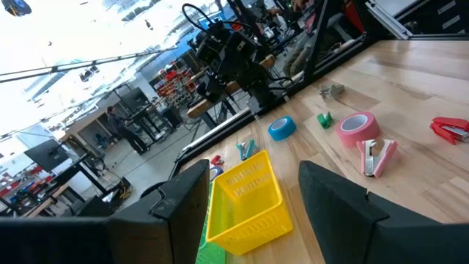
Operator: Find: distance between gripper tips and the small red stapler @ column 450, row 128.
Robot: 299 mm
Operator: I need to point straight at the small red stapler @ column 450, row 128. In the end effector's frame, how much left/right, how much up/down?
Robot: 244 mm right, 34 mm down
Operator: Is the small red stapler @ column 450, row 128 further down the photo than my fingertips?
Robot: no
